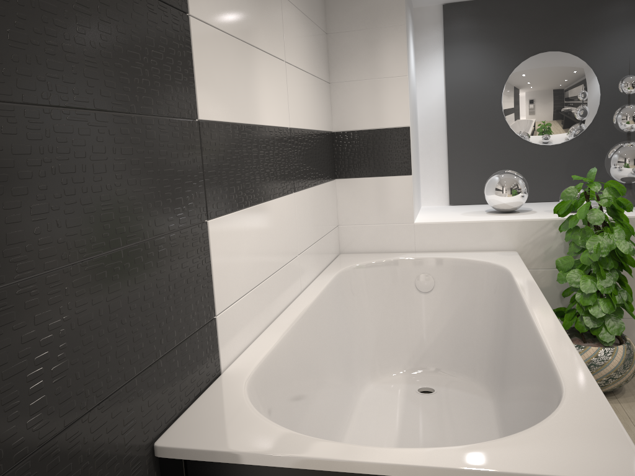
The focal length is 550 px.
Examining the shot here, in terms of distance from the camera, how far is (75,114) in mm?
1017

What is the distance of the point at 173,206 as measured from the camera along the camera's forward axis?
1.36 m

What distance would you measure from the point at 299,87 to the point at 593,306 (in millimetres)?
1763

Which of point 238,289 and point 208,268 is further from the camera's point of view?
point 238,289

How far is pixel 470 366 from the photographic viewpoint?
2931mm

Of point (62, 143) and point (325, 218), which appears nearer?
point (62, 143)

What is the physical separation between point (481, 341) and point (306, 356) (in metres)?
1.19

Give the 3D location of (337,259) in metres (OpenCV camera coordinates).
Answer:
(0.12, 0.23, 3.15)

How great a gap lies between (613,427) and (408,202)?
2.10 m

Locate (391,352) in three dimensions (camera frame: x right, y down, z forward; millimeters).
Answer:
(413, 738, 3063)

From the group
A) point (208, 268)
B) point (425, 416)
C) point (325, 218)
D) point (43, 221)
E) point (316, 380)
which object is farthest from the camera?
point (325, 218)

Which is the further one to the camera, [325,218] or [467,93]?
[467,93]

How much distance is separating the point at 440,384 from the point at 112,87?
2370 millimetres

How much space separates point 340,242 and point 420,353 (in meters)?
0.79

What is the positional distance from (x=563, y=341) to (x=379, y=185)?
1.69 m

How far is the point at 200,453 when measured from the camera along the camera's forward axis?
3.91 ft

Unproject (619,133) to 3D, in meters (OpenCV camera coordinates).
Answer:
(1.99, -0.57, 3.62)

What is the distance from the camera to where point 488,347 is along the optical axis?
2818 mm

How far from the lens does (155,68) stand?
130 cm

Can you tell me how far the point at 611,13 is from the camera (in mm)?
3541

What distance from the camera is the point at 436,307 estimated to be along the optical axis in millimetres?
3052

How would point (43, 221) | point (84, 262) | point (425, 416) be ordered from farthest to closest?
point (425, 416), point (84, 262), point (43, 221)

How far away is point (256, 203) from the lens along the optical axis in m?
1.94
